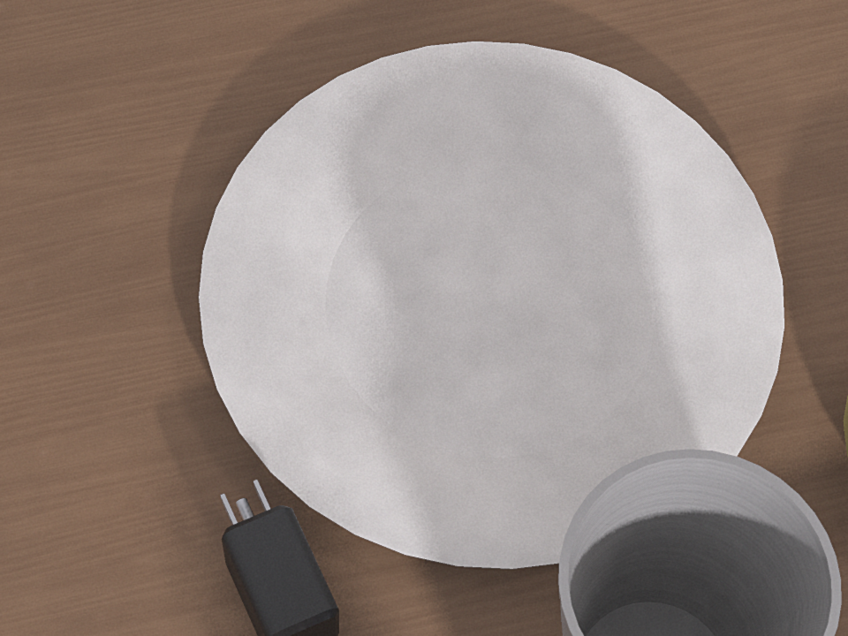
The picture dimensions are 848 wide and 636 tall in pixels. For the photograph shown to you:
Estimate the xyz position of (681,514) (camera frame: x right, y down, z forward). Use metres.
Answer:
(0.086, 0.065, 0.679)

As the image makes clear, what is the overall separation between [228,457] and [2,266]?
120mm

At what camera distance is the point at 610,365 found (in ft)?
2.55

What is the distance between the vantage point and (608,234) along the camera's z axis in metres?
0.80

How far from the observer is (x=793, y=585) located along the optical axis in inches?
26.02

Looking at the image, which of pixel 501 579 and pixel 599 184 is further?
pixel 599 184

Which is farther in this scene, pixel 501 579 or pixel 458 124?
pixel 458 124

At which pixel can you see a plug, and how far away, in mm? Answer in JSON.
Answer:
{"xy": [277, 572], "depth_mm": 704}

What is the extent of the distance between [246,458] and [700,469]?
0.622ft

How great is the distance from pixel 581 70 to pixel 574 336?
113 millimetres

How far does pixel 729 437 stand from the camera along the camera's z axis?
754 mm

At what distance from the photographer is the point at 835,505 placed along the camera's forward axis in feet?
2.50

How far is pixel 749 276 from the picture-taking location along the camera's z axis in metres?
0.78

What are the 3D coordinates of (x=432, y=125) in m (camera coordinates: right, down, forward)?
(0.003, -0.077, 0.814)

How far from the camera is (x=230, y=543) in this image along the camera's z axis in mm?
709

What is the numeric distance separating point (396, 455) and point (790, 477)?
0.15 metres

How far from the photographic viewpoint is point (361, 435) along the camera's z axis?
758 mm
